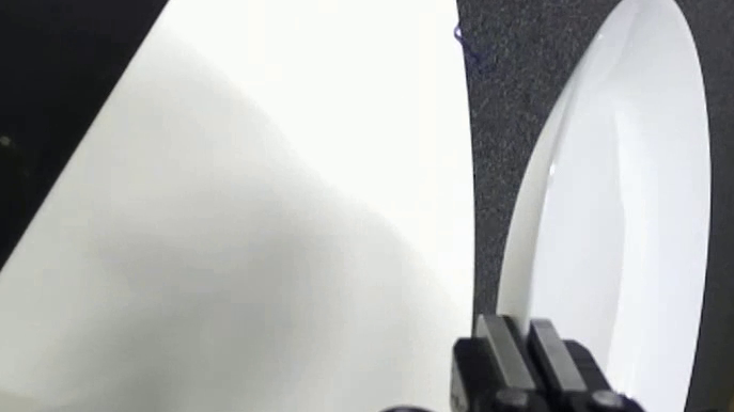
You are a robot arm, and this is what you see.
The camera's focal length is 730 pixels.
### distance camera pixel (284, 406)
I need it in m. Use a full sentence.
From the lens, pixel (284, 406) is about 0.336 m away.

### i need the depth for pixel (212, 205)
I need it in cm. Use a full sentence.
Looking through the camera, pixel (212, 205) is about 28.6 cm away.

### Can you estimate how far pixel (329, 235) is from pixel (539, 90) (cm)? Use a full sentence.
From pixel (539, 90) to pixel (329, 235) it is 146.8 cm.

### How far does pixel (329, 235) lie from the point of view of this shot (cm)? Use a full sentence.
Relative to the camera, pixel (329, 235) sits at a depth of 33.3 cm.

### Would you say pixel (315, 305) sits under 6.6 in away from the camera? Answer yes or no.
No

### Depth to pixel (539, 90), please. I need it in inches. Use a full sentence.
The estimated depth of pixel (539, 90) from the camera is 67.5 in.

